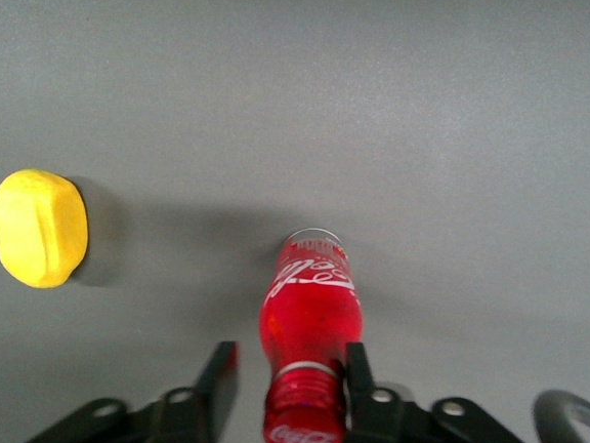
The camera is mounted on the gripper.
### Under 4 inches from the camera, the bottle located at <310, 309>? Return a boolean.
false

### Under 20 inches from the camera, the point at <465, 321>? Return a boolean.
true

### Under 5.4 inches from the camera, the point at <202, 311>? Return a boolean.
false

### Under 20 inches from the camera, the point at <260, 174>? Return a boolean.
true

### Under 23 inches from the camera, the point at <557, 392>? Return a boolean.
true

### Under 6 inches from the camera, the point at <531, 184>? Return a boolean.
false

